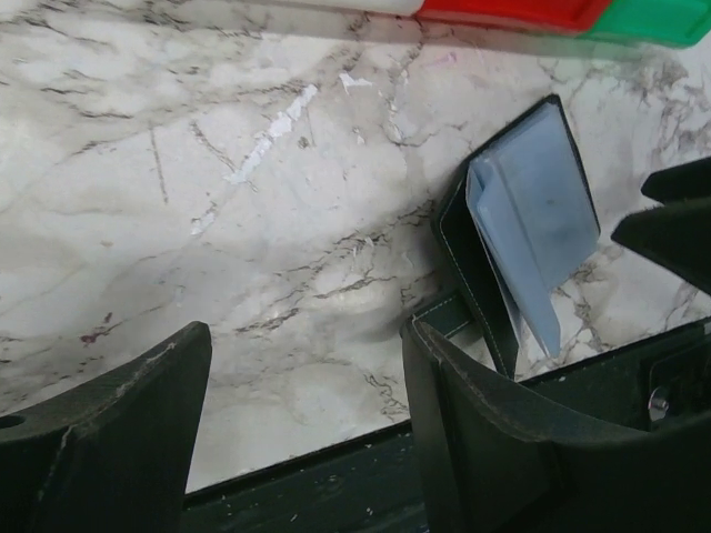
How far do you reckon pixel (409, 481) is from pixel (361, 259)?
a) 13 cm b) 7 cm
a) 13 cm
Report the depth value at pixel (606, 40).
a) 32 cm b) 50 cm
a) 32 cm
Which sits in front relative to the camera, pixel (151, 185) or pixel (503, 323)?
a) pixel (151, 185) b) pixel (503, 323)
a) pixel (151, 185)
Pixel (409, 481) and pixel (648, 413): which of them is farther from the lens?
a) pixel (648, 413) b) pixel (409, 481)
a) pixel (648, 413)
farther from camera: pixel (361, 259) than pixel (216, 468)?
a) Yes b) No
a) Yes
How far off is pixel (606, 40) from pixel (503, 323)?
a) 12 cm b) 21 cm
b) 21 cm
